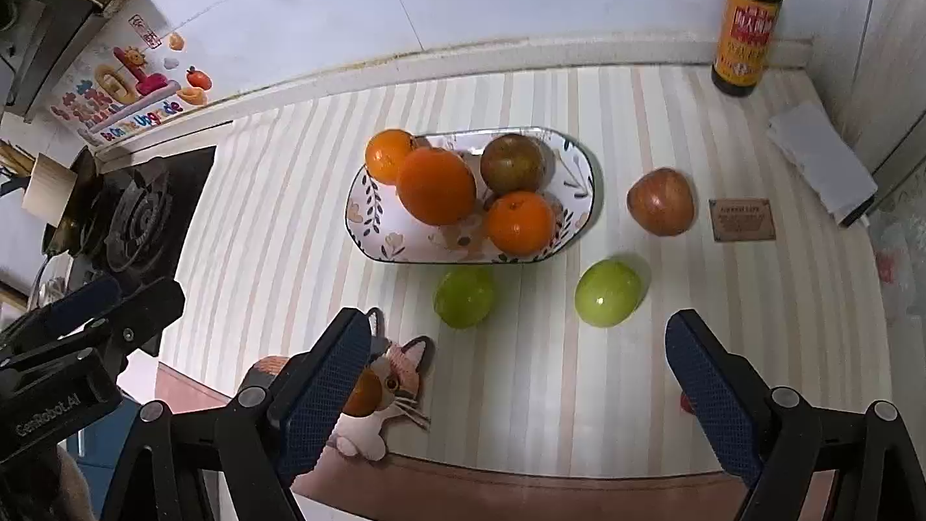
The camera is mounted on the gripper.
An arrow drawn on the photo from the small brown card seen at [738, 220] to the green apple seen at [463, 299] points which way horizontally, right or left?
Left.
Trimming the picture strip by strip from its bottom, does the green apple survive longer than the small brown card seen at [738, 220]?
No.
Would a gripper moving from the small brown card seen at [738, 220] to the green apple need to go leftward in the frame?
Yes.
